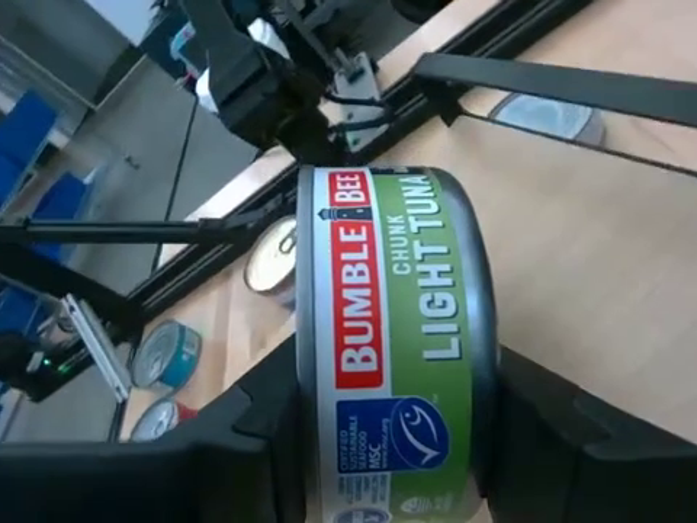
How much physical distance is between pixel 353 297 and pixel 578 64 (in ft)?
1.308

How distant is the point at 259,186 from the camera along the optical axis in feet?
2.123

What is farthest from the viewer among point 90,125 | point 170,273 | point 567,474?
point 90,125

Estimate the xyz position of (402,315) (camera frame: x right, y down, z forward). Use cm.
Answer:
(0.9, 0.9, 8.0)

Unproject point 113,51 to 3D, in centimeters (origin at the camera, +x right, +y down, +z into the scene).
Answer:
(-236.4, -211.5, 473.7)

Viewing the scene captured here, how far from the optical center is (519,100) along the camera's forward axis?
0.405 m

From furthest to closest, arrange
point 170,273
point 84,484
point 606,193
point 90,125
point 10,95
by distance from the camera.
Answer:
point 90,125
point 10,95
point 170,273
point 606,193
point 84,484

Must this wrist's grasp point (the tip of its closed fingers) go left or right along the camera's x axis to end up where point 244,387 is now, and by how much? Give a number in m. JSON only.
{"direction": "left", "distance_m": 0.028}

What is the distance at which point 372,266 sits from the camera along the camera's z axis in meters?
0.084

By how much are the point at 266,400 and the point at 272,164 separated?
2.031 ft

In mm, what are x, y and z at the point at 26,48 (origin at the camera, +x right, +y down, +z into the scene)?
(-3001, -1984, 4384)

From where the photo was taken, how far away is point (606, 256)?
0.286 m

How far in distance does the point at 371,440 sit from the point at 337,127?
477 mm

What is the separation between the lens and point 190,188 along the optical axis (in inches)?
120.92

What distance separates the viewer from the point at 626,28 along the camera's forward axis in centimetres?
37.5

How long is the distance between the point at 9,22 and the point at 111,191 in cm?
182.7

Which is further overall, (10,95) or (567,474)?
(10,95)

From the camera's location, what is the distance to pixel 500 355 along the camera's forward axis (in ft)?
0.271

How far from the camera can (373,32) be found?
2472 millimetres

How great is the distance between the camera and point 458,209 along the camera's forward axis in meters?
0.093

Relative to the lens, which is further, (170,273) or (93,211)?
(93,211)

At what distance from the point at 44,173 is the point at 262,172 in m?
4.233

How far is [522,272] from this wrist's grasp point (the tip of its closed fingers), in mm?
236

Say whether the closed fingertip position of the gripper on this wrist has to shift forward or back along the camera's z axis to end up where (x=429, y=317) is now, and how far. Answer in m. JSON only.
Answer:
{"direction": "back", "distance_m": 0.029}

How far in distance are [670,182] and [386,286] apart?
28.2 centimetres

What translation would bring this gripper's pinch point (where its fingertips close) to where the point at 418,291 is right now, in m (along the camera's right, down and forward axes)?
(0.001, -0.014, -0.027)

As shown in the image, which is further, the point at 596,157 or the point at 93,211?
the point at 93,211
